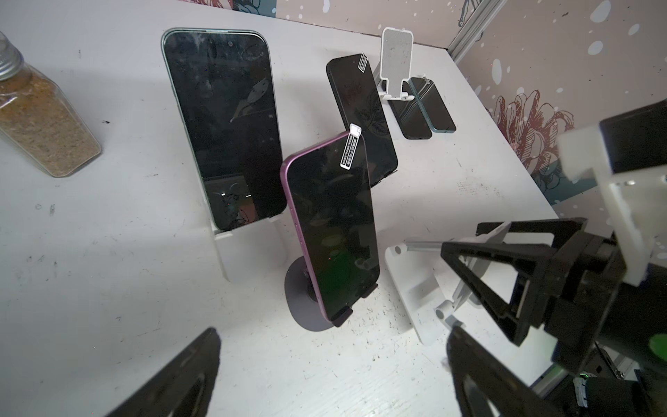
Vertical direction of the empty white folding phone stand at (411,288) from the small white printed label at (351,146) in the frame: down
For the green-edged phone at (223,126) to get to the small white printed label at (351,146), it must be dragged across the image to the right.
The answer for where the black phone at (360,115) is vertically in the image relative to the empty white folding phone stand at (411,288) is up.
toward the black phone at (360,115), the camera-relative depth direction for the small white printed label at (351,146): farther
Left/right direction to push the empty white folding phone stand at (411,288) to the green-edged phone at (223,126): left.
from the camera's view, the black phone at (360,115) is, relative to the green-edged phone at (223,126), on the right.
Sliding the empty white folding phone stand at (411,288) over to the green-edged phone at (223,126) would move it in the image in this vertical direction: up.
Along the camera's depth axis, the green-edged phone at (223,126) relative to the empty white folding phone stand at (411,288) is closer.
